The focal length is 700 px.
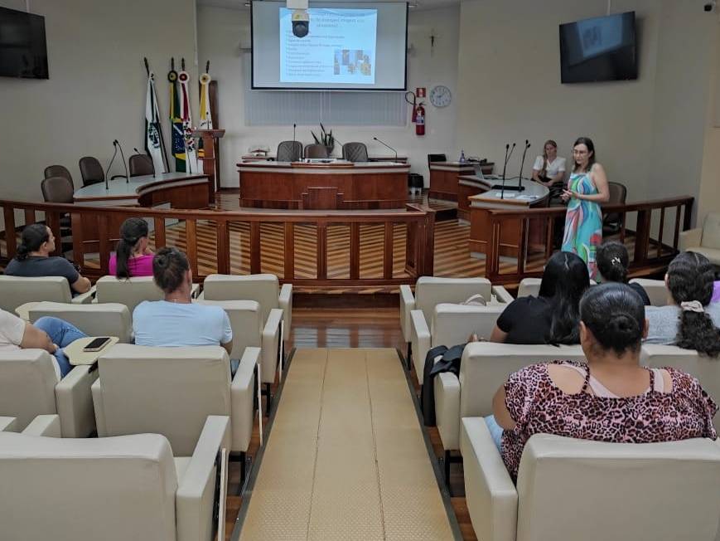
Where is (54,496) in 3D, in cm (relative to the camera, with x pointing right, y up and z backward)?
(-82, -60, -184)

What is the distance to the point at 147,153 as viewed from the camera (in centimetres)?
1147

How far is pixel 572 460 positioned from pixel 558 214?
478 cm

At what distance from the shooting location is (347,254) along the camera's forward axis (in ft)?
25.4

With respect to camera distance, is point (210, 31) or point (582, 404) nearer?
point (582, 404)

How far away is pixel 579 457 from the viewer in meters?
1.84

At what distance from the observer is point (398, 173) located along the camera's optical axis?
10.8 m

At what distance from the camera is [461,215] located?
10.5 m

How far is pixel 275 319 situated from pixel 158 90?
8.82m

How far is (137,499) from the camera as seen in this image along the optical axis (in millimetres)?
1861

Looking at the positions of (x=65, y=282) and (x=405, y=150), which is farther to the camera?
(x=405, y=150)

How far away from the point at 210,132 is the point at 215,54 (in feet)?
9.45

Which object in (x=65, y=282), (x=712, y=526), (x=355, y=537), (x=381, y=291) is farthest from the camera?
(x=381, y=291)

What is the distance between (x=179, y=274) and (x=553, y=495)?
1852 millimetres

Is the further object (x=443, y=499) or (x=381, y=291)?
(x=381, y=291)

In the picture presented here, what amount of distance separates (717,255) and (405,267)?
2982mm

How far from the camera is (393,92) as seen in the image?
1346cm

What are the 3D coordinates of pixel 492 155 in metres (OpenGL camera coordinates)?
(2.24, 1.94, -11.93)

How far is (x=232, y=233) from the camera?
887cm

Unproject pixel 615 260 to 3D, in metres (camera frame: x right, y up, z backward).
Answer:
(1.28, 0.05, -3.56)

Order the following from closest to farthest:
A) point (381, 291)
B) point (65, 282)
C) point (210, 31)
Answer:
point (65, 282)
point (381, 291)
point (210, 31)

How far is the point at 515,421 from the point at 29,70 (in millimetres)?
8592

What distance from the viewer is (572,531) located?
1953mm
